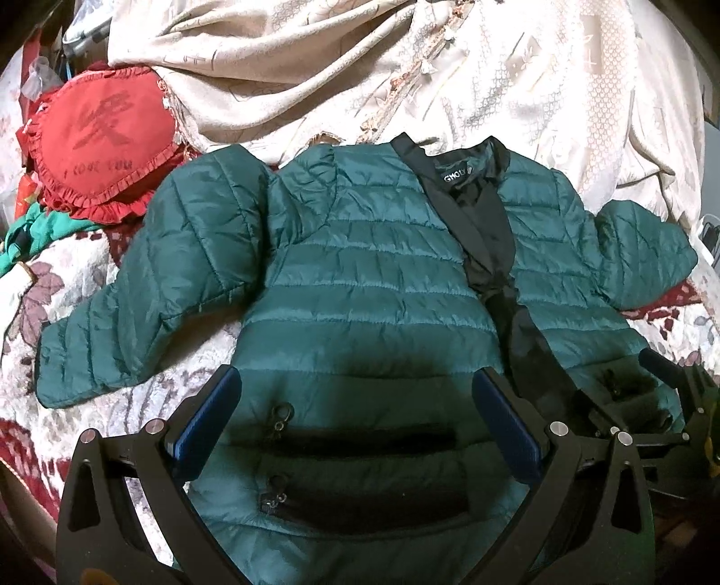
Q1. Give me the depth of the point at 266,313. I need it in mm. Digits only.
A1. 207

Q2. what is distance of the point at 376,515 to the camera
I need it in mm. Digits only.
A2. 110

Q3. Which object lies further away from the lens, the point at 159,298 or the point at 197,420?
A3. point at 159,298

Q4. How much distance lies between the point at 315,204 and the point at 189,383, point to point in mm? Digits only.
A4. 224

Q5. Distance, the point at 197,420 to the point at 159,298 in mm? Digits only.
A5. 133

Q6. Is the point at 315,204 less than 400 millimetres from the camera? (Y/N)
A6. Y

Q7. I'd like the distance from the camera to the point at 466,166. I need it in mm. Digits only.
A7. 321

Q8. Taking depth into account, what's the distance between the point at 466,166 and the point at 266,313 in mm? Digits only.
A8. 307

